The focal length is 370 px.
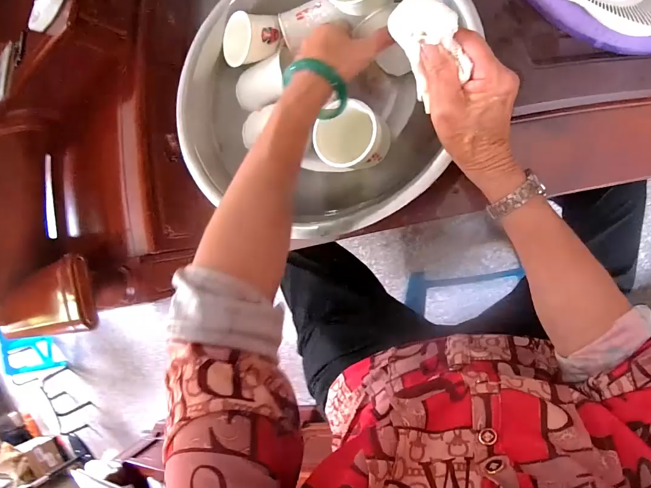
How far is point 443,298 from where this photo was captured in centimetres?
92.1

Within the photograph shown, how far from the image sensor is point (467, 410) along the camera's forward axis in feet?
0.720

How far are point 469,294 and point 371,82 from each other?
66.2 centimetres

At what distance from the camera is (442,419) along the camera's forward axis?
0.714 feet

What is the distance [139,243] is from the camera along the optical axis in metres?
0.835

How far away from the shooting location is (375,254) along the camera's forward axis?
3.208 ft

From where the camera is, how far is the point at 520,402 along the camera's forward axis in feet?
0.698

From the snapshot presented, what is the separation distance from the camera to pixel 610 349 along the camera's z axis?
0.670 feet

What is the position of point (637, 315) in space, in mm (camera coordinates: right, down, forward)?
(230, 56, 202)

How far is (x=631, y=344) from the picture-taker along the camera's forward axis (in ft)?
0.641

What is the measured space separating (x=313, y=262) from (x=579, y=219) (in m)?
0.383

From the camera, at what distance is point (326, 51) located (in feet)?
0.992

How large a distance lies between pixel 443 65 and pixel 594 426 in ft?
0.931

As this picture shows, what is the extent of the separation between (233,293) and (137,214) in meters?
0.748

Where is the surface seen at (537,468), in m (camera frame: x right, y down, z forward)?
(0.117, 0.135, 0.162)

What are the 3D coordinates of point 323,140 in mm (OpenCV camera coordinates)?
(-4, -104, 365)
